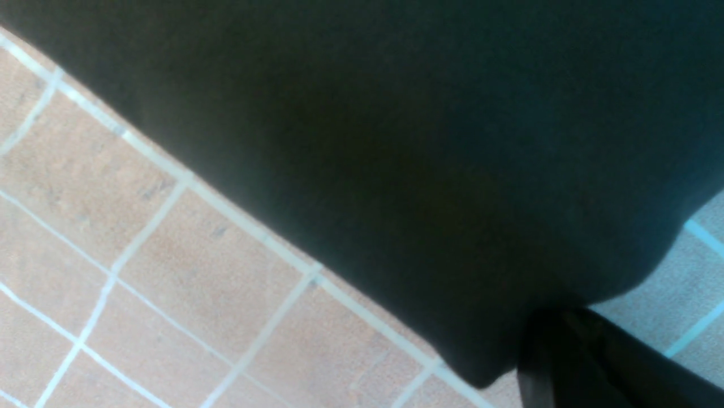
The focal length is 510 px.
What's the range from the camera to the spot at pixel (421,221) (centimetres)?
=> Around 13.4 centimetres.
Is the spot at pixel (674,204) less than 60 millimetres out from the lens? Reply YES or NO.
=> NO.
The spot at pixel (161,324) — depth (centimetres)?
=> I'd estimate 16.5 centimetres.
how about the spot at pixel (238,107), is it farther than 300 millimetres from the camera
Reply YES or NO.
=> NO.
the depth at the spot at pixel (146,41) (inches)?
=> Estimated at 5.0 inches.
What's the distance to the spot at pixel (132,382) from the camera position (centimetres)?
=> The depth is 17.3 centimetres.
